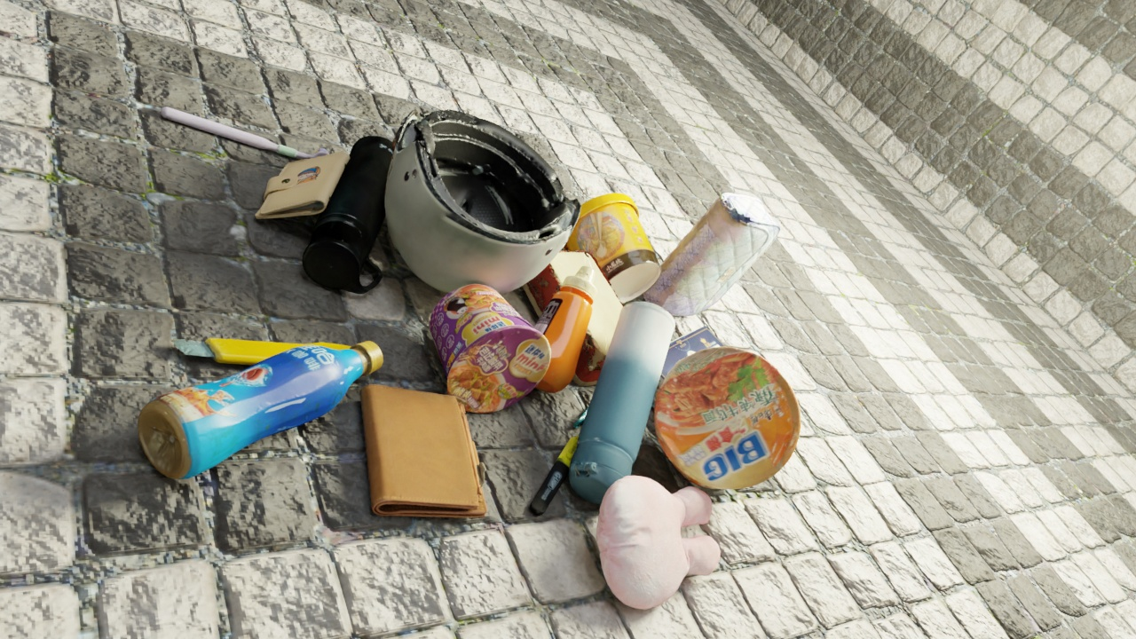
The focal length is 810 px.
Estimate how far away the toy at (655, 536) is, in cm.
77.7
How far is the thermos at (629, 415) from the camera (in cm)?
85.5
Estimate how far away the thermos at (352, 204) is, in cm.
93.4
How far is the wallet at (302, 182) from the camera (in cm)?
90.6
